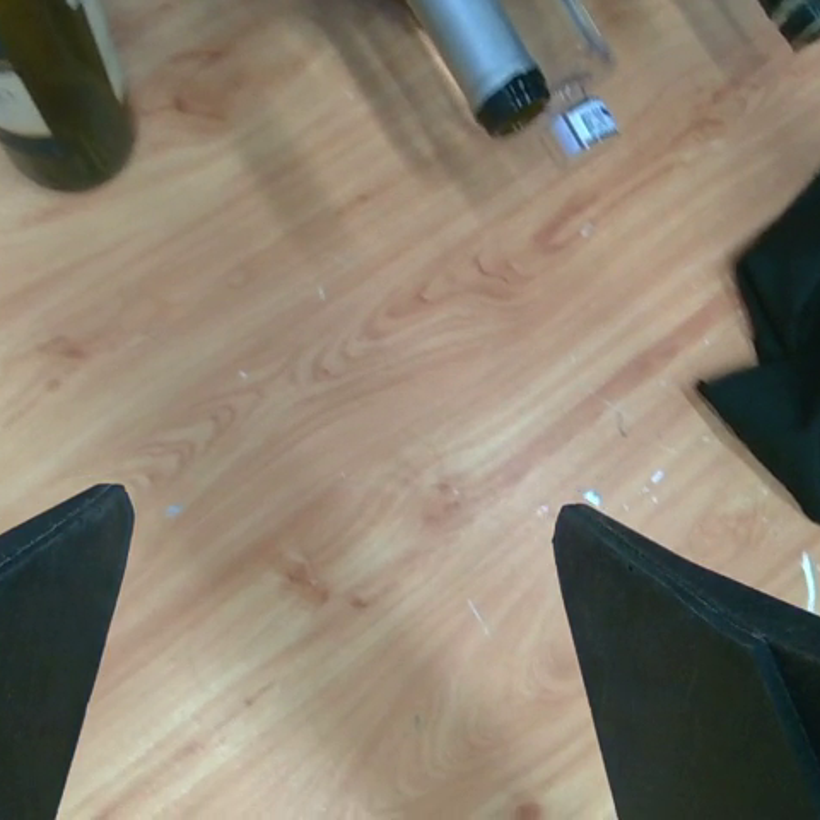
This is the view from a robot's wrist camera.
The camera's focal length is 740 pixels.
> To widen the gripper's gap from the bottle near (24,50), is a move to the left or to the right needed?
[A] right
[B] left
[A] right
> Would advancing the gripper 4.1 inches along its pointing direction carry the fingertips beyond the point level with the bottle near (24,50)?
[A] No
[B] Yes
[A] No
